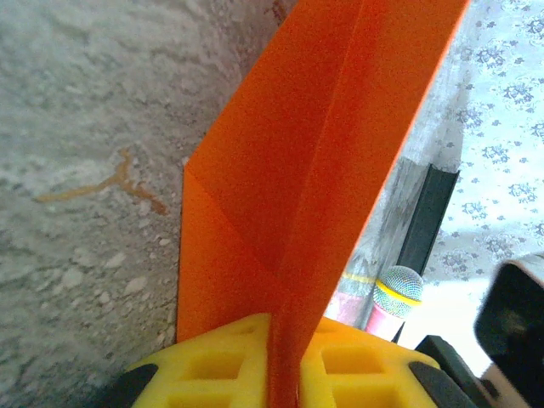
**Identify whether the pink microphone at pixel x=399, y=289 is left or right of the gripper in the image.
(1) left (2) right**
2

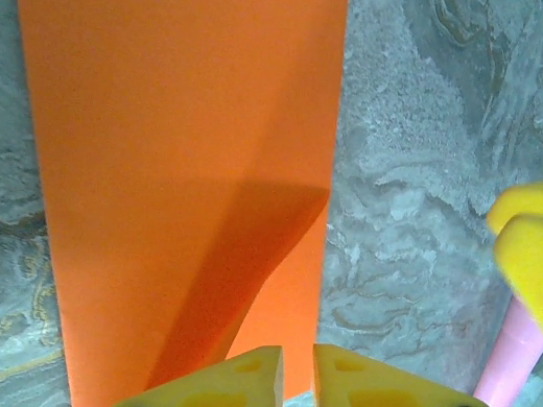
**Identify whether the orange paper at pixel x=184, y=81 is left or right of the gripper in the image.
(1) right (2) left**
2

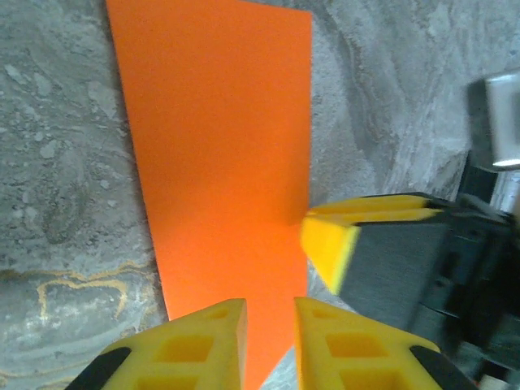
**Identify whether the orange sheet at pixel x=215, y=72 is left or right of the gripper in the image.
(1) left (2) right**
1

